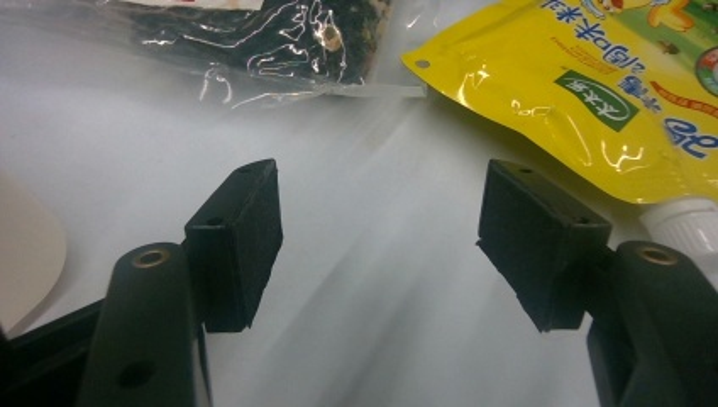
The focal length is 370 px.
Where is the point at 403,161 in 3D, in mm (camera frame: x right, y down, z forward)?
(19, -18, 158)

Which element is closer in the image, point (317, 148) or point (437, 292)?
point (437, 292)

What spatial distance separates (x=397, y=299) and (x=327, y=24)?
4.88 inches

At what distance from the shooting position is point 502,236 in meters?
0.094

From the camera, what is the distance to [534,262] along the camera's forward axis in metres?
0.082

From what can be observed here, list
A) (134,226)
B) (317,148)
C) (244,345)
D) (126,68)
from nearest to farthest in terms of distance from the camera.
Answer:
1. (244,345)
2. (134,226)
3. (317,148)
4. (126,68)

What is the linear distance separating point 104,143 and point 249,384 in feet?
0.387

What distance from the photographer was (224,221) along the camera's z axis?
0.073m

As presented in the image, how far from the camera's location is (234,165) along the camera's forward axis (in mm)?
151

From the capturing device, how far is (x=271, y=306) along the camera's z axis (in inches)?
4.74

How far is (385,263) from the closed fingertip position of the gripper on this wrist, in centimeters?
3.6

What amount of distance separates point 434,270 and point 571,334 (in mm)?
50

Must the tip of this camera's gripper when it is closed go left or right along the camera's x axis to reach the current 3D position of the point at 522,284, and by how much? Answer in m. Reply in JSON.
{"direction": "right", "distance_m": 0.034}

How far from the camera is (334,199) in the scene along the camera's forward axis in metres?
0.145

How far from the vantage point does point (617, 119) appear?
15.1 cm

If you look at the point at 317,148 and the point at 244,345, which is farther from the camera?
the point at 317,148

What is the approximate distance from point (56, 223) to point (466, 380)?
0.494 feet

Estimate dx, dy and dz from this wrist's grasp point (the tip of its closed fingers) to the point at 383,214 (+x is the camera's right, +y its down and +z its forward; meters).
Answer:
(0.005, 0.009, 0.035)

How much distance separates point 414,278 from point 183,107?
127 millimetres

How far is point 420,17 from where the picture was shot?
21.9 centimetres

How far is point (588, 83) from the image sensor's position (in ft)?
0.525

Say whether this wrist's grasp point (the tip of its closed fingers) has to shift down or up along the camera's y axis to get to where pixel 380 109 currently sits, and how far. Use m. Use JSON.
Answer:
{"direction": "up", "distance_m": 0.040}

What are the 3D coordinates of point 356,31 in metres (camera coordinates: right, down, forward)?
(-0.001, -0.080, 0.171)

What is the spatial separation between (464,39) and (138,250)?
16.5 cm

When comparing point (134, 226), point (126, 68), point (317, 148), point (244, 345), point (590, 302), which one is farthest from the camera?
point (126, 68)

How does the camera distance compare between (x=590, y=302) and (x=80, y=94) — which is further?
(x=80, y=94)

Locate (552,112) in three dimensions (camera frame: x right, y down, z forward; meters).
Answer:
(0.078, -0.037, 0.147)
